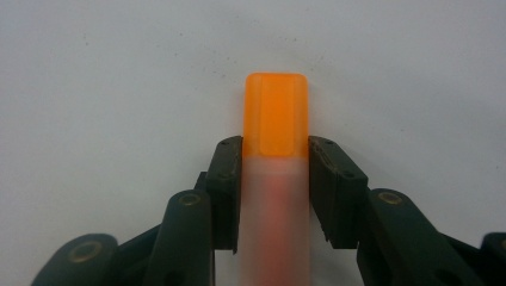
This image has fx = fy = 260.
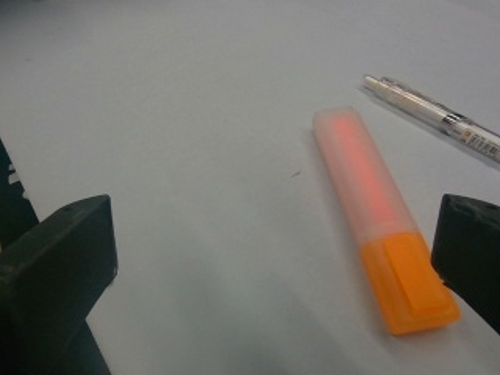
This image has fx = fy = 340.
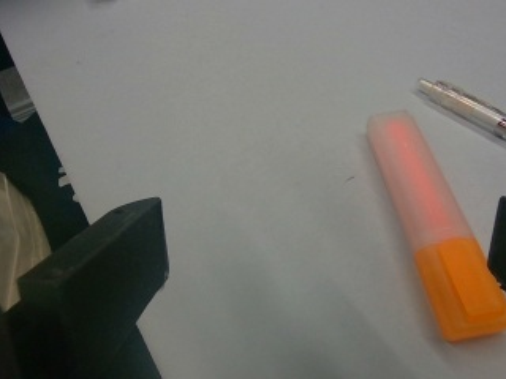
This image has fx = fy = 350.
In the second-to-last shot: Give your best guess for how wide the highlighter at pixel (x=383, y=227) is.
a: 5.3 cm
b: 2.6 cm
b
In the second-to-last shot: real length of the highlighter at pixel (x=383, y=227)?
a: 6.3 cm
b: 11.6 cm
b
